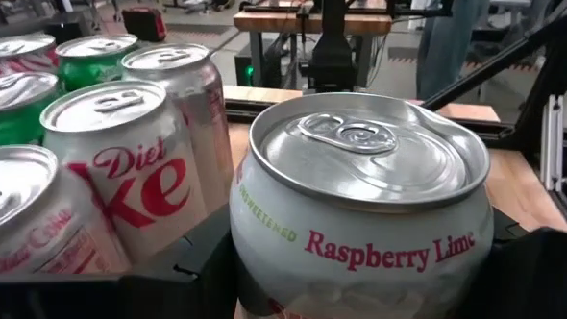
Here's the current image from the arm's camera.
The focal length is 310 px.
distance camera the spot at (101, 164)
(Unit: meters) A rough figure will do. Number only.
0.13

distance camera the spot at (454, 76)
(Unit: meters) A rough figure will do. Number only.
1.89

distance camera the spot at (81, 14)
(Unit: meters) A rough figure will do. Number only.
3.04

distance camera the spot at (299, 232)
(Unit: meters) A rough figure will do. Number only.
0.07

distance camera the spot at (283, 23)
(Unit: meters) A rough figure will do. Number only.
1.52

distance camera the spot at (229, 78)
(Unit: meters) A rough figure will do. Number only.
3.02

